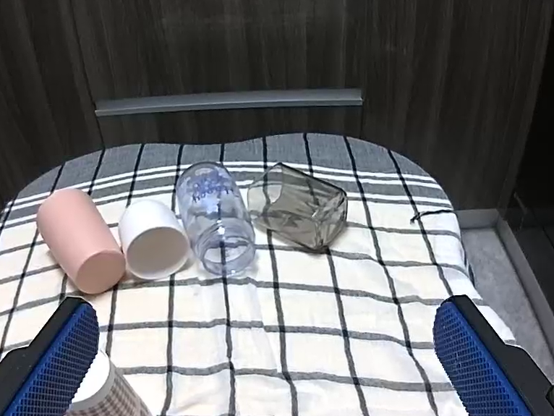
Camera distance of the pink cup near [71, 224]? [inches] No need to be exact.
17

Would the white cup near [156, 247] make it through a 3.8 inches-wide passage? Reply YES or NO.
YES

